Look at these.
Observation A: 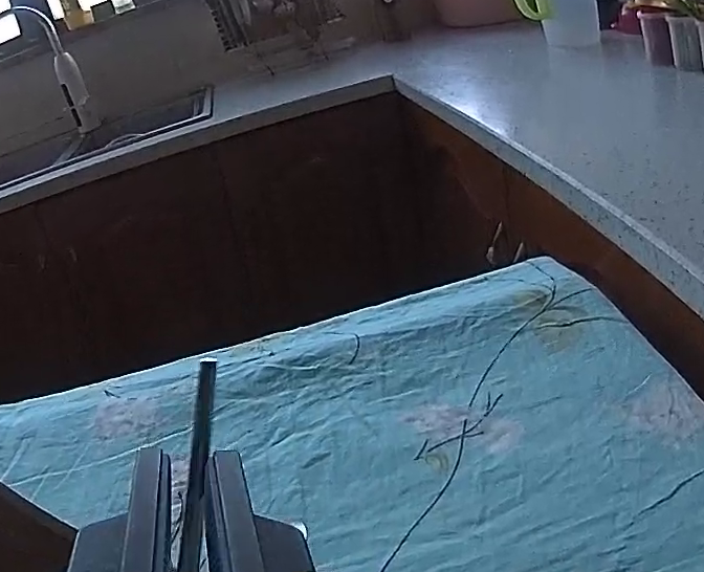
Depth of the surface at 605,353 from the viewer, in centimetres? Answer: 43.8 cm
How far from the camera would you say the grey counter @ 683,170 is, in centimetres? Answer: 54.0 cm
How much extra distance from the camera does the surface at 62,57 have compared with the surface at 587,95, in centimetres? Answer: 59.0 cm
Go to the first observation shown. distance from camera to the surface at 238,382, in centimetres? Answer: 48.6 cm
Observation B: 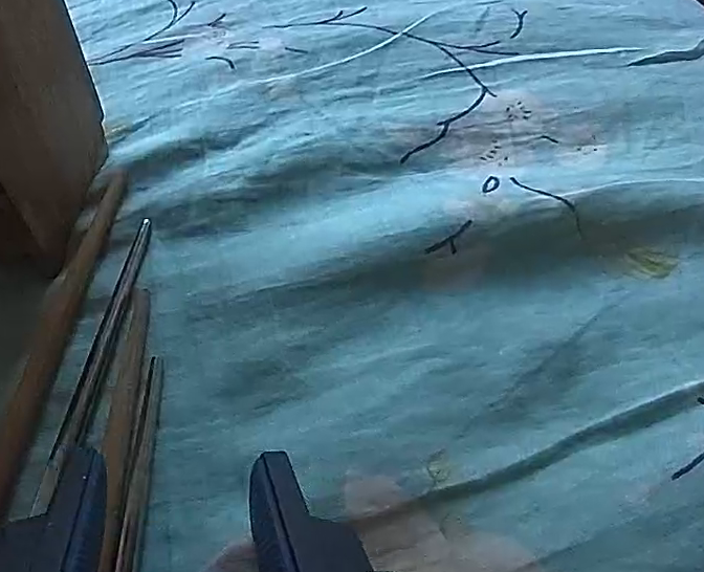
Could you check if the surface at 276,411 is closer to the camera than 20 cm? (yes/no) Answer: yes
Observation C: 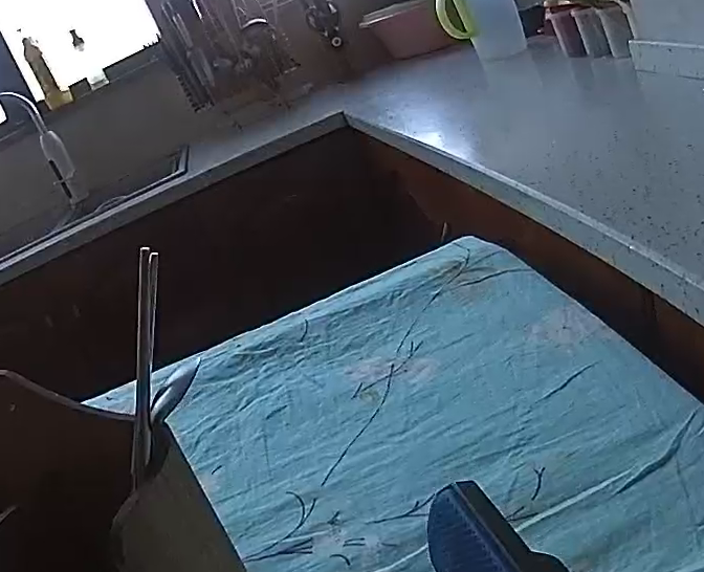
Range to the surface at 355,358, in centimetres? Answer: 53.8 cm
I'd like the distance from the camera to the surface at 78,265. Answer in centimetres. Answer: 126.0 cm
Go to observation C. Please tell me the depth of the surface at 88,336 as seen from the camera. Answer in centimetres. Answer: 131.7 cm
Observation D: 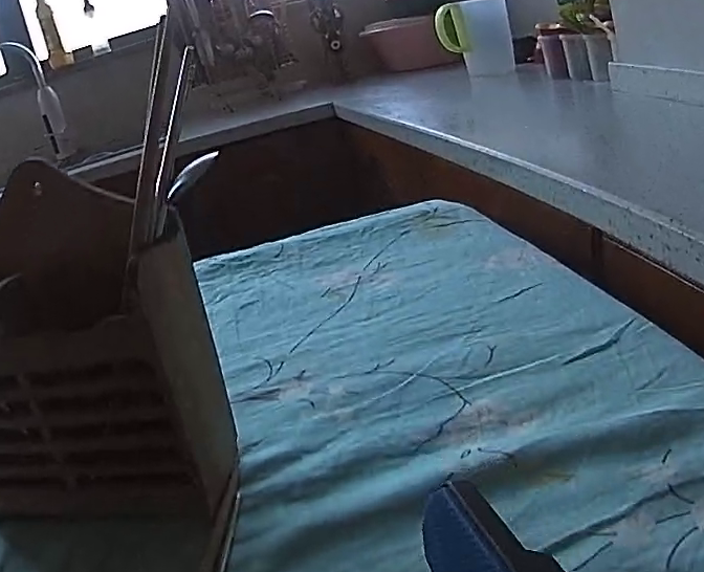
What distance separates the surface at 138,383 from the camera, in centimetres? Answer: 27.0 cm
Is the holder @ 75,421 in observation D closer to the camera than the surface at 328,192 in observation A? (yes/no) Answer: yes
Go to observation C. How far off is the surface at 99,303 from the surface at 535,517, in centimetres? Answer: 116.5 cm
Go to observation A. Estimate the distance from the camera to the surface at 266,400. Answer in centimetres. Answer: 46.8 cm
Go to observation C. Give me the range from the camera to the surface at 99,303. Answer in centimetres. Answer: 129.6 cm
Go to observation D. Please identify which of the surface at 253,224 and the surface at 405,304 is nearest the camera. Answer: the surface at 405,304
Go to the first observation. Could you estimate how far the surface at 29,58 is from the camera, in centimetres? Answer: 146.3 cm
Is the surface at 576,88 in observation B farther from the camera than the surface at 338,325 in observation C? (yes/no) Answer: no
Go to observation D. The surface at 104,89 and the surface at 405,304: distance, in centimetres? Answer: 150.9 cm
